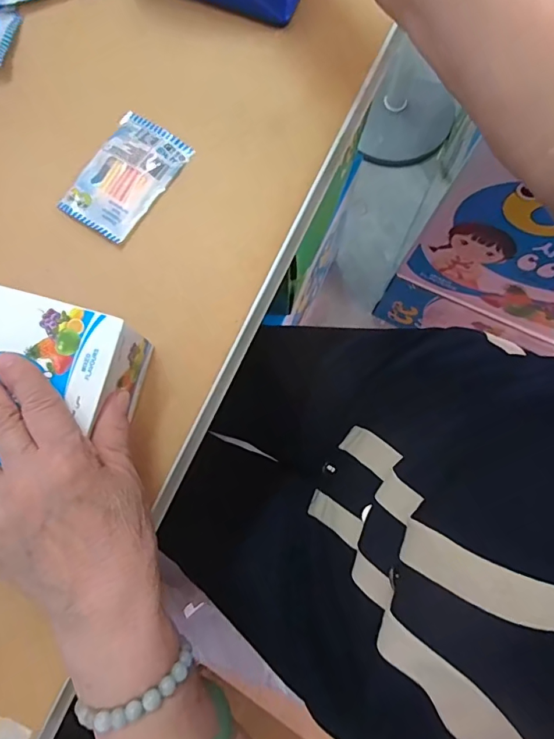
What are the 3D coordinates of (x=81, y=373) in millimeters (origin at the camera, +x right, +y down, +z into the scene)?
(-116, 3, 275)

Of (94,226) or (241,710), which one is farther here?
(241,710)

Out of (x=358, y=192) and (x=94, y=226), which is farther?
(x=358, y=192)

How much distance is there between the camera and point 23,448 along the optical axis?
24.6cm

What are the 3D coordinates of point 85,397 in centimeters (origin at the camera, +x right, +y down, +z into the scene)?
(-11.4, 1.7, 27.3)

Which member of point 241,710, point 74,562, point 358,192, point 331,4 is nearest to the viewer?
point 74,562

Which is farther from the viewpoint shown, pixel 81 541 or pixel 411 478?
pixel 411 478

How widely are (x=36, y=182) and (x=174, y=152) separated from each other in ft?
0.380

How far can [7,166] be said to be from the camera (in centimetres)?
38.1

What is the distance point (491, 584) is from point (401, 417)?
18.5cm

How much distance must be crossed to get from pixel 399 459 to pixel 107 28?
0.443m

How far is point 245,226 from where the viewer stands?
36.8cm

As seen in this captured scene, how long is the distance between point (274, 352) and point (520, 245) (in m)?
0.341

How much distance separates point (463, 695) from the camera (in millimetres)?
220

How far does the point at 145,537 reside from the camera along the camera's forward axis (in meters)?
0.256

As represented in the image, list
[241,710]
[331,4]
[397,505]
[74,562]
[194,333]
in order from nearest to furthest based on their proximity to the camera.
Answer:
[74,562] → [397,505] → [194,333] → [331,4] → [241,710]

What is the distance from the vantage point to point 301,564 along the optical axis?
0.418 meters

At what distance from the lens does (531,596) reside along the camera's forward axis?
20.7 cm

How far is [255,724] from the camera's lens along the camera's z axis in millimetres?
452

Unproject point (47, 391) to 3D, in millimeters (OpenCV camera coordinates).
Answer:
(-130, 13, 262)

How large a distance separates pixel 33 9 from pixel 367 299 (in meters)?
0.772

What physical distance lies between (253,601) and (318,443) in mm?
176

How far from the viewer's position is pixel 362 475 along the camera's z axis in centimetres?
37.8
